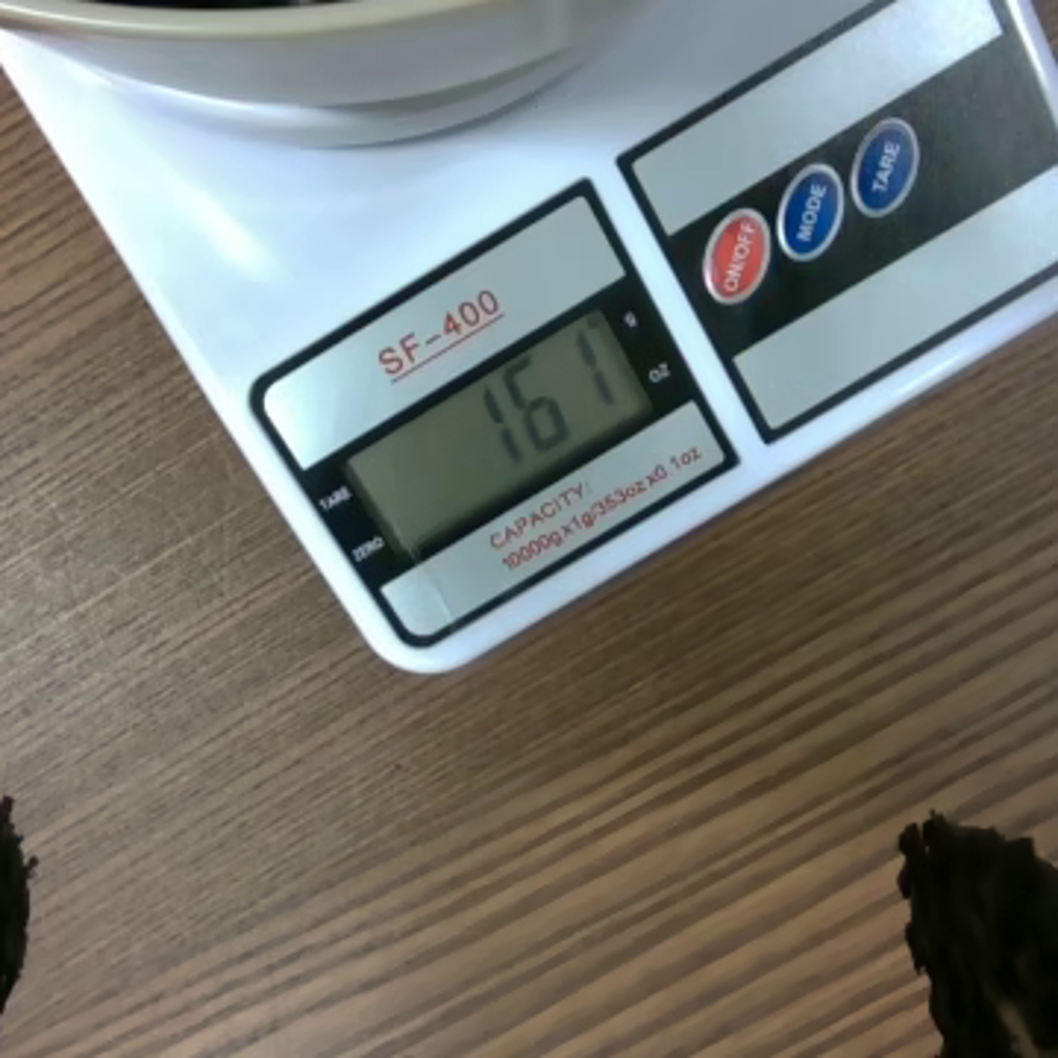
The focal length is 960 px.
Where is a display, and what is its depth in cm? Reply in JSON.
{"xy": [530, 415], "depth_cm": 16.4}
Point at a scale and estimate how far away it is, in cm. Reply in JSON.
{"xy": [536, 321], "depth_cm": 16.1}
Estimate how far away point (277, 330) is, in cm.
15.9
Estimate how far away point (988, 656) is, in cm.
18.7
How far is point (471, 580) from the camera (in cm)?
16.9
